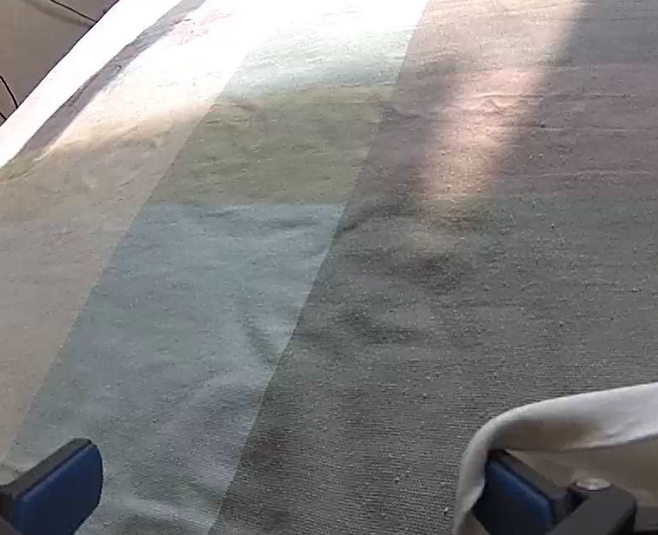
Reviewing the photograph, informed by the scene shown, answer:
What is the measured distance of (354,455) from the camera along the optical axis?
259mm

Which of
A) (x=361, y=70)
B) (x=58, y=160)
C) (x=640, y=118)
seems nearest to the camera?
(x=640, y=118)

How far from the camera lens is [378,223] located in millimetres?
349

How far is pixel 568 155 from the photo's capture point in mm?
327

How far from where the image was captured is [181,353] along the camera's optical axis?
1.117 feet

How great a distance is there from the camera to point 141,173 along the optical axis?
50.2cm

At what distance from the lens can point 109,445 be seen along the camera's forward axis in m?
0.314

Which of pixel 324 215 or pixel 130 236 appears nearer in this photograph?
pixel 324 215

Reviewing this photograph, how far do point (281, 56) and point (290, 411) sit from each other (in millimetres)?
374

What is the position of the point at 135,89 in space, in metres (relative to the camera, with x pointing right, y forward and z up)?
(-0.214, 0.656, 0.202)

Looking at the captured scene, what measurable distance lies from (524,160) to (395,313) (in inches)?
4.69

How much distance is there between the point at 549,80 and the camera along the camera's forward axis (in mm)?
378

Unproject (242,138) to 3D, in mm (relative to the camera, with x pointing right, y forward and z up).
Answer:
(-66, 473, 100)

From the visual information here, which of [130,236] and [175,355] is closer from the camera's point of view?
[175,355]

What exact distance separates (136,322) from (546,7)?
38.6 cm

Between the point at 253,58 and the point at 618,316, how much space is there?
438mm

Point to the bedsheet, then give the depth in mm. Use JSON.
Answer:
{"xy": [374, 173], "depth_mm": 381}

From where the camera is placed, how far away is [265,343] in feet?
1.055
